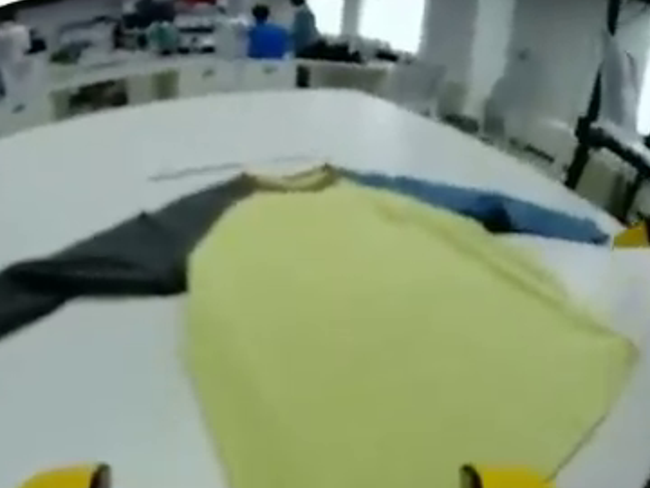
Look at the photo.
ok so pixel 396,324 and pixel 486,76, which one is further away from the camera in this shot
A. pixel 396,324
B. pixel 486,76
B
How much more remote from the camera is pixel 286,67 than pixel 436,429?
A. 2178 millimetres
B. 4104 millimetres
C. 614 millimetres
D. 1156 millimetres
A
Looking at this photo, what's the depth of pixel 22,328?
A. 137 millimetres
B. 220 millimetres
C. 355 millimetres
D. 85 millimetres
B
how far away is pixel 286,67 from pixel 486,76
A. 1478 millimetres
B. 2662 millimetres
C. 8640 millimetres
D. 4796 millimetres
B
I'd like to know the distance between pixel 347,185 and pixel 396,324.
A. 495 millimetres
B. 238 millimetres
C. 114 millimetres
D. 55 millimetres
B
